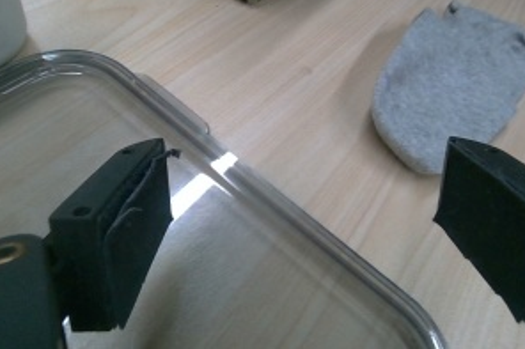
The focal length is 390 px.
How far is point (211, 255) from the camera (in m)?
0.14
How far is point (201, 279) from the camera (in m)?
0.13
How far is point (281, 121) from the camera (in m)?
0.18
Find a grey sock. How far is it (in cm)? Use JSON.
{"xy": [454, 78], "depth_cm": 21.7}
